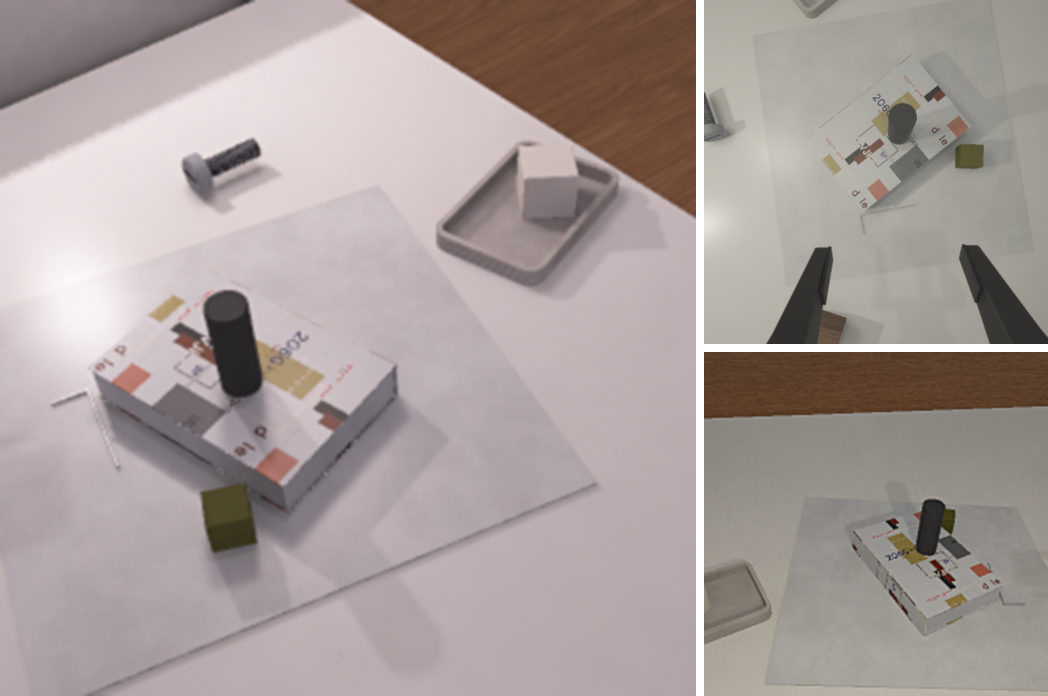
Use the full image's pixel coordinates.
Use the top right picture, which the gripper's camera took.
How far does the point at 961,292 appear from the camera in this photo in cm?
38.5

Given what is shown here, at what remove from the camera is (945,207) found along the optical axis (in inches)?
15.49

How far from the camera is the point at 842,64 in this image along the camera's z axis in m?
0.418

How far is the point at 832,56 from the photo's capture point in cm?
42.0

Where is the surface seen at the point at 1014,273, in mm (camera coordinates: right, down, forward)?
(208, 152, 384)

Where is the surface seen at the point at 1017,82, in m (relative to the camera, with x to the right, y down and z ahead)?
(0.217, -0.138, 0.408)

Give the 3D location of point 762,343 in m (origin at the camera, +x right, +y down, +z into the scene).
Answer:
(-0.175, 0.265, 0.389)

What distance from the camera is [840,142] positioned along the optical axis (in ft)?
1.225

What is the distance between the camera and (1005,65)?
411 mm

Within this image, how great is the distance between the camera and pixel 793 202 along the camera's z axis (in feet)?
1.321

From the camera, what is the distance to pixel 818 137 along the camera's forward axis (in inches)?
14.76

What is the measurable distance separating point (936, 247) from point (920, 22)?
34.9cm

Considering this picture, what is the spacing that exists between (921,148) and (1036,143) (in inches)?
7.20

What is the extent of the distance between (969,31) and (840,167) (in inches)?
11.43

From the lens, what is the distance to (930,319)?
1.257 ft

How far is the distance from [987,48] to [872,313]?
443 mm
